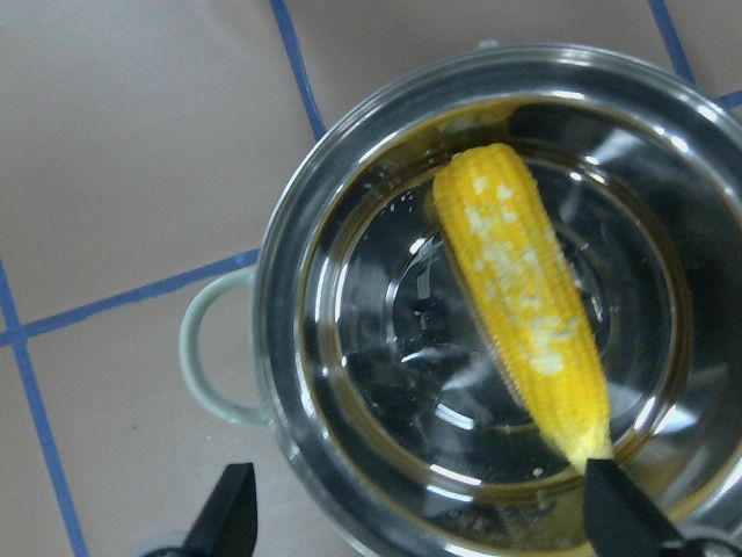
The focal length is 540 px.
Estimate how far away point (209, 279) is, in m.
0.360
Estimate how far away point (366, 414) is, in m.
0.293
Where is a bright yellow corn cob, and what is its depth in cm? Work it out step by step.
Pixel: (501, 238)
Endpoints: (485, 327), (576, 291)
Apparent span = sqrt((576 - 485)^2 + (327 - 291)^2) = 98 px
True span ≈ 4.7 cm
Distance from the camera = focal length * true span / apparent span = 540 * 4.7 / 98 = 25.9 cm
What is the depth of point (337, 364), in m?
0.281
